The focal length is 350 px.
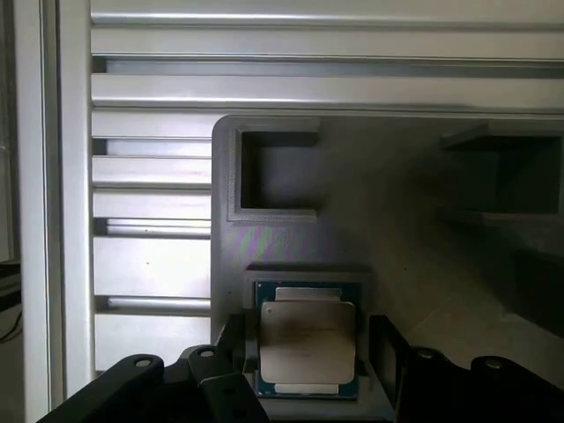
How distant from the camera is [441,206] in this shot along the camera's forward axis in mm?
160

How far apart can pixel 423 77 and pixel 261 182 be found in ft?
0.30

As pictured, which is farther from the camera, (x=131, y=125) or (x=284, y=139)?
(x=131, y=125)

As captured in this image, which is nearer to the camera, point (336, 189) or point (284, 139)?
point (284, 139)

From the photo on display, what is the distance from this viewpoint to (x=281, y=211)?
0.12 meters

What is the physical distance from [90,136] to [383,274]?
0.16 meters

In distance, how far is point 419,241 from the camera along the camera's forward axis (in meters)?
0.16

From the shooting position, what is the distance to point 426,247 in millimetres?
161

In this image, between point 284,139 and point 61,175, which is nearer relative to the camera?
point 284,139

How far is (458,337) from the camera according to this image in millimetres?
164

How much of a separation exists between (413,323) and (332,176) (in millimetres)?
80

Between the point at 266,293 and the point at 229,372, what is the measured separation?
0.203 ft

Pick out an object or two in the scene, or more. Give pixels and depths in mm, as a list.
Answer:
- cpu [307,339]: 149 mm
- grey holder [290,237]: 162 mm

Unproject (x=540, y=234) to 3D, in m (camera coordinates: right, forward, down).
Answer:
(0.120, 0.159, 0.009)

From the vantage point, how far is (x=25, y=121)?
0.544ft

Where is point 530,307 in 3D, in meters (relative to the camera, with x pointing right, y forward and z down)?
(0.109, 0.151, 0.040)

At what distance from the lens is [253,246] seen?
0.16 m

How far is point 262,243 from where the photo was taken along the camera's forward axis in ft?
0.53
